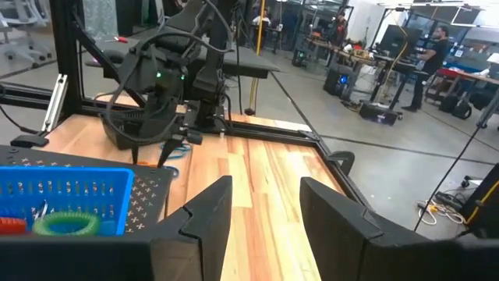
### If I want the jaws centered on the blue bin at x=79, y=190 vertically in the wrist view, how far up or down do I go?
Down: 6.9 cm.

### can u tell if the blue bin at x=79, y=190 is left or right of gripper
Left.

### how far do the fingers have to go forward to get to the blue bin at x=79, y=190
10.8 cm.

